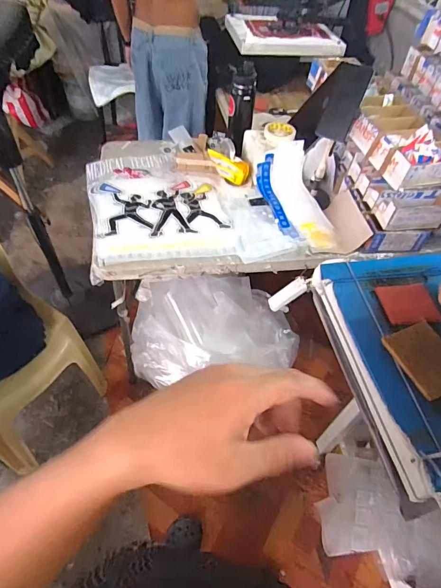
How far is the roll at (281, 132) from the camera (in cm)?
115.1
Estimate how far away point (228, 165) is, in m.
1.127
